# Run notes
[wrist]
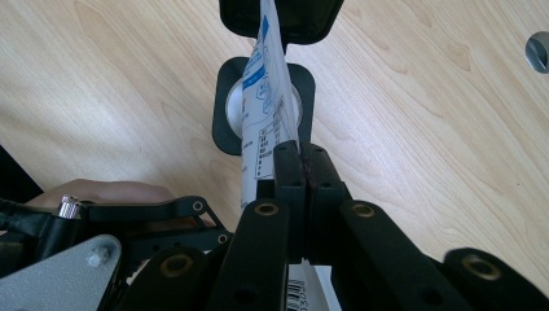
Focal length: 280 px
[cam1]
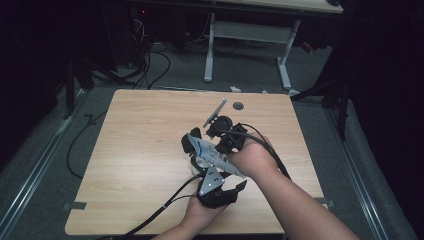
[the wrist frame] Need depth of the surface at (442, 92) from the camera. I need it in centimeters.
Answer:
31.4cm
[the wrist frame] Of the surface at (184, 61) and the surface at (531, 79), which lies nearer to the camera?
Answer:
the surface at (184, 61)
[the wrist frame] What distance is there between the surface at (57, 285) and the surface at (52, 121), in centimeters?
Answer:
24.6cm
